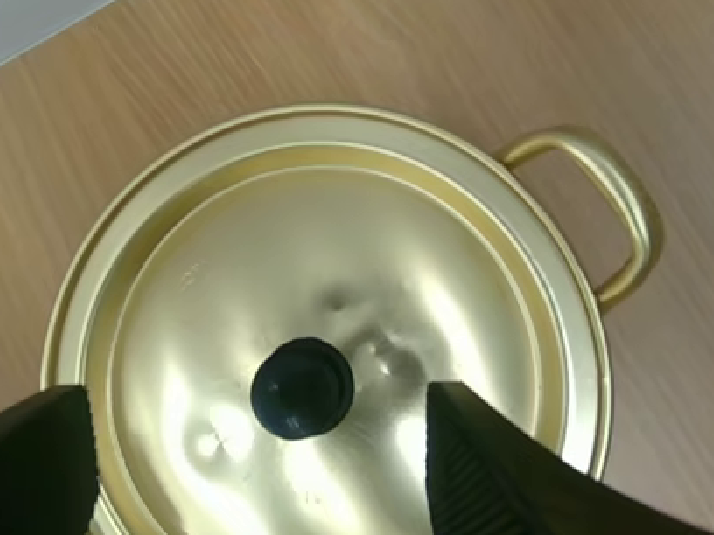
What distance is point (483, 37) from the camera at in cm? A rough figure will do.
~28cm
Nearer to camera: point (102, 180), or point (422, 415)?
point (422, 415)
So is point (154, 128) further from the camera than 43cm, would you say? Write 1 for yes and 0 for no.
0
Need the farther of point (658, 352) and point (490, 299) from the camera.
point (658, 352)
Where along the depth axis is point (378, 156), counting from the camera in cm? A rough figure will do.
~21cm
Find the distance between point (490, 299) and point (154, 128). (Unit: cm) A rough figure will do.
~17cm
